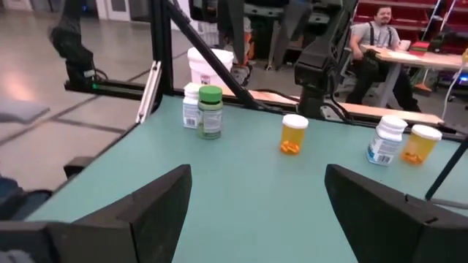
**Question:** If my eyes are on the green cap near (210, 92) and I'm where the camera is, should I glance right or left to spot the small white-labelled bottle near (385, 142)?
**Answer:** right

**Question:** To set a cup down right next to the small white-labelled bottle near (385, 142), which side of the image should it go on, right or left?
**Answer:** right

